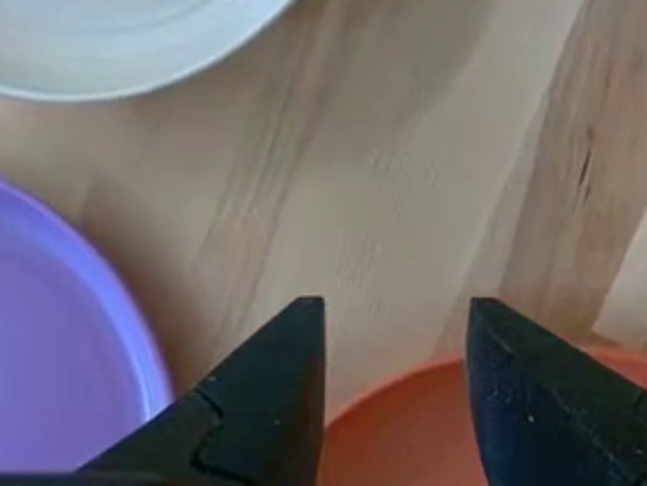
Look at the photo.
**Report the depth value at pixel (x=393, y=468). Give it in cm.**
25.1 cm.

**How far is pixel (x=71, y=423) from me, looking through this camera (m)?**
0.275 m.

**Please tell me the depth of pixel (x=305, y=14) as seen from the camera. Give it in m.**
0.242 m.

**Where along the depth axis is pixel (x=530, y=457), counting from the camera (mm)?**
81 mm.

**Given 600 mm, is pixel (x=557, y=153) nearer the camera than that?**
Yep.

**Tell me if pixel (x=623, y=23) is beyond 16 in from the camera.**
Nope.

